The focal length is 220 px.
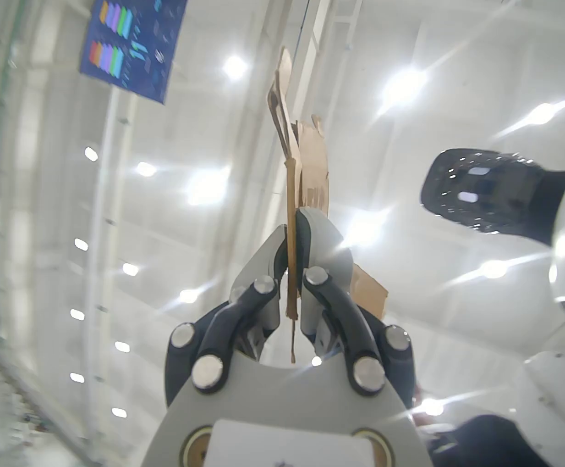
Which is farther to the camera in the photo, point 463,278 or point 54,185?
point 54,185

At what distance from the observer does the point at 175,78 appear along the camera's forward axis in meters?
4.168

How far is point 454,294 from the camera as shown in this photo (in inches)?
143.85

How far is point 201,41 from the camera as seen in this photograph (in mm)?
4061

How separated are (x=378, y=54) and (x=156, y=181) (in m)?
4.864

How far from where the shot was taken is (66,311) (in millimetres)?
4595

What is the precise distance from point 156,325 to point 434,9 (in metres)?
7.982

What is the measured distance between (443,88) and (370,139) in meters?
1.353

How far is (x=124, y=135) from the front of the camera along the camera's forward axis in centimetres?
405.2

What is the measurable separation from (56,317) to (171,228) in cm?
329.4

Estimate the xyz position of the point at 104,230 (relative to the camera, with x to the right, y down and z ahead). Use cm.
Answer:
(-364.1, -5.7, 442.3)

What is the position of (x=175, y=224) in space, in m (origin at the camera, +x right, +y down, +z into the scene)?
(-2.218, -0.182, 4.624)

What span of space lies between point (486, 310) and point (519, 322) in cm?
50.6

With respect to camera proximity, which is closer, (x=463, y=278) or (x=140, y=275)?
(x=463, y=278)

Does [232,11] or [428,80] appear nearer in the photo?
[428,80]

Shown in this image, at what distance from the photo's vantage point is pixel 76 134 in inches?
153.59

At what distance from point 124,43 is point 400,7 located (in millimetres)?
4439

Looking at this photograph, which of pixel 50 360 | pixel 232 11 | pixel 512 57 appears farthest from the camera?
pixel 50 360

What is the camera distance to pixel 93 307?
14.965 ft

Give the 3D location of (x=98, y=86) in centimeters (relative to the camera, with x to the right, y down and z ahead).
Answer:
(-336.8, -267.3, 373.5)

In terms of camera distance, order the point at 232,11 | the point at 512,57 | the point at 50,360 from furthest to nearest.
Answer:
the point at 50,360 → the point at 232,11 → the point at 512,57

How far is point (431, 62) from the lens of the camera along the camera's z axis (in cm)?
343.5

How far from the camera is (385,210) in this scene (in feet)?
12.980
